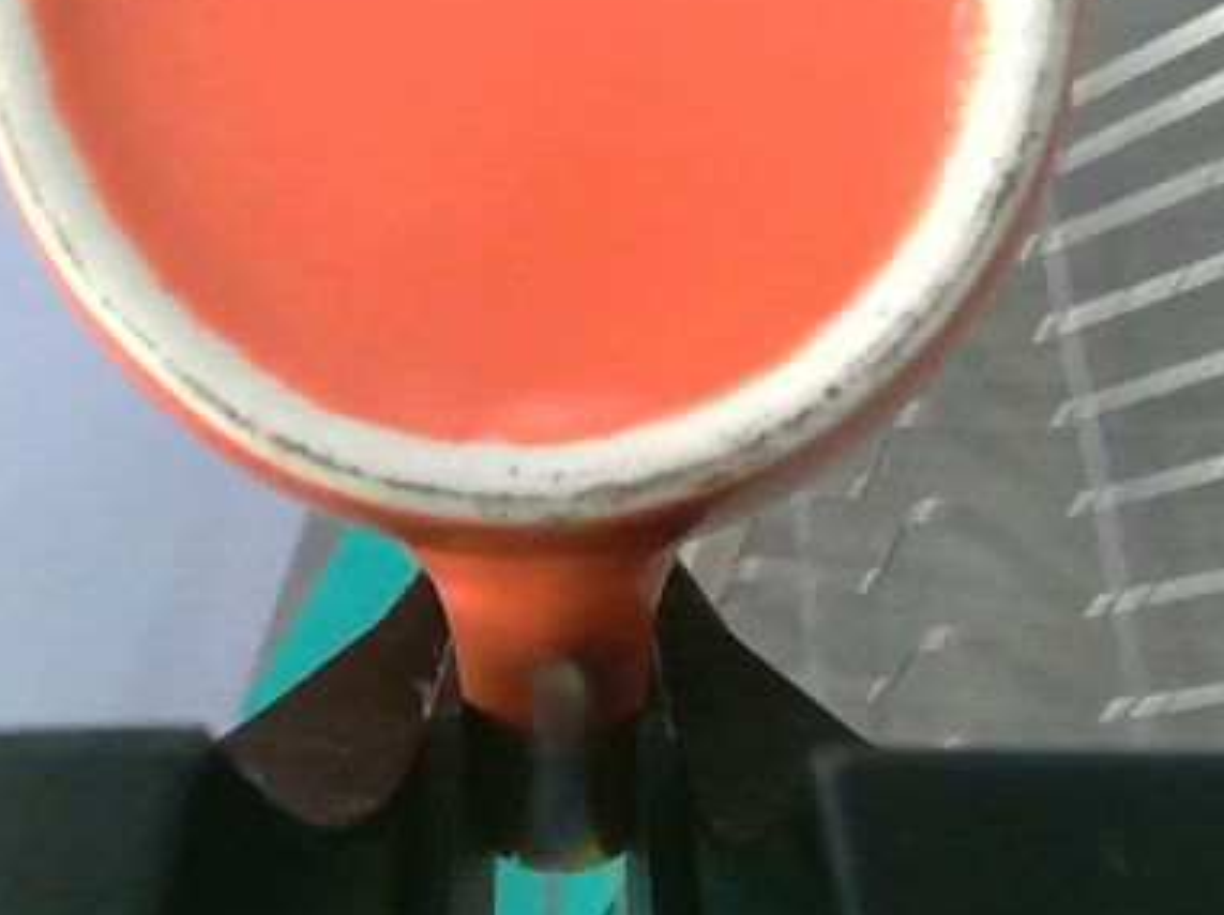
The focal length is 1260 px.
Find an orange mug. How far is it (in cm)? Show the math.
Position in the image: (525, 59)
Edges: (8, 184), (1042, 184)
Apparent size = 1042 - 8 = 1034 px
Actual size ≈ 5.3 cm
Distance from the camera = focal length * actual size / apparent size = 1260 * 5.3 / 1034 = 6.5 cm
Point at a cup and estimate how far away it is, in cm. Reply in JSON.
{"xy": [544, 540], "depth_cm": 7.0}
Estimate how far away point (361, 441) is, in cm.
6.6
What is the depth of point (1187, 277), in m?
0.40
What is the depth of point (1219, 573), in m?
0.36
